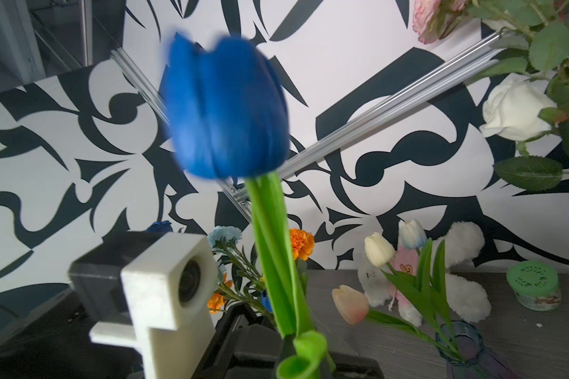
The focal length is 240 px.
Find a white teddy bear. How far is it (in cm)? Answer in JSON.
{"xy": [464, 239], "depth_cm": 47.5}
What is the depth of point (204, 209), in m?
0.825
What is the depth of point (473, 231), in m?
0.472
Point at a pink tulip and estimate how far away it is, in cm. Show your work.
Position in the image: (352, 303)
Opposite edges: (338, 310), (364, 294)
Size in pixels = sqrt((364 - 338)^2 + (310 - 294)^2) = 31 px
Physical size: about 3.7 cm
Distance from the camera = focal length * physical size / size in pixels = 240 * 3.7 / 31 = 28.6 cm
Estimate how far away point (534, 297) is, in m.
0.399
